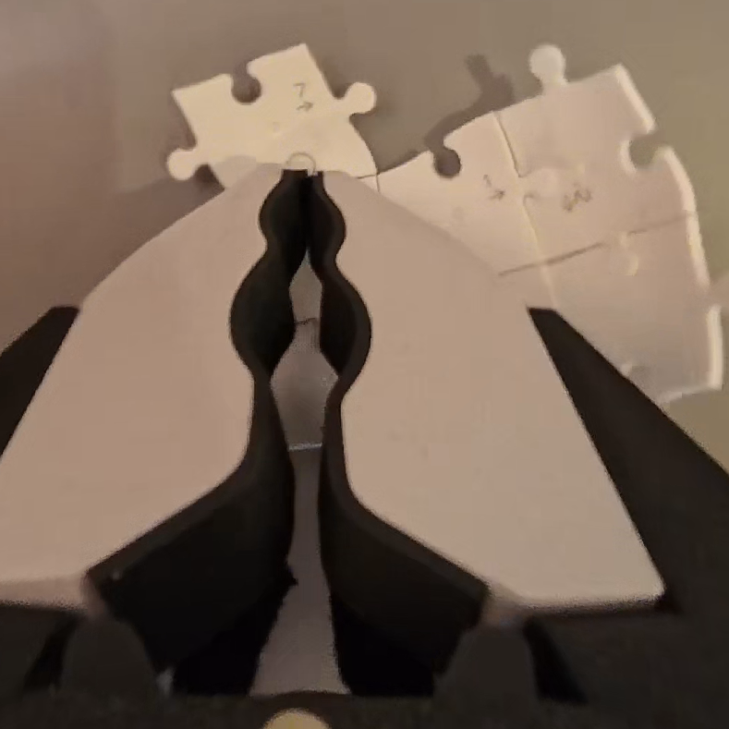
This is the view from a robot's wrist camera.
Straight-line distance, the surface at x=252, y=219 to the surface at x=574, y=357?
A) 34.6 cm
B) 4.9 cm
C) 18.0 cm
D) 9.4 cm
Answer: B
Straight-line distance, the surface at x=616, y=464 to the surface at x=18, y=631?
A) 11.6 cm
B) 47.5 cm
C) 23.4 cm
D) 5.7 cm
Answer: D
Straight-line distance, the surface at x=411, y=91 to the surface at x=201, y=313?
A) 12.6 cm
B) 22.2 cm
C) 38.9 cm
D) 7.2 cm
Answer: D
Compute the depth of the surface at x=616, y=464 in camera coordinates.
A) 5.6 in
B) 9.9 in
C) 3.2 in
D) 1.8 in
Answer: C
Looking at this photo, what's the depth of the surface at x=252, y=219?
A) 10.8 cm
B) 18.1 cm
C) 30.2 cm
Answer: A
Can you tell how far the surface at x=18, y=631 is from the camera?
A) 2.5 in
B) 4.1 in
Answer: A
